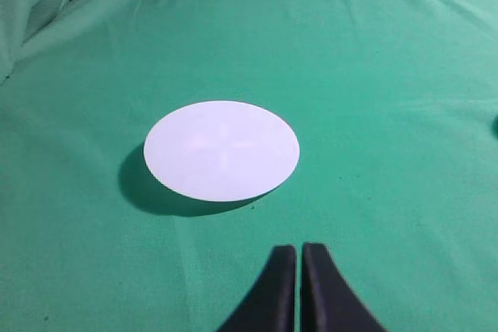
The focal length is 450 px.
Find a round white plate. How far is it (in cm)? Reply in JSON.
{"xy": [214, 150], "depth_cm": 28.6}
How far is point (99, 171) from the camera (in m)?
0.279
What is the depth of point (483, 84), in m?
0.345
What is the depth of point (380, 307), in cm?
20.6
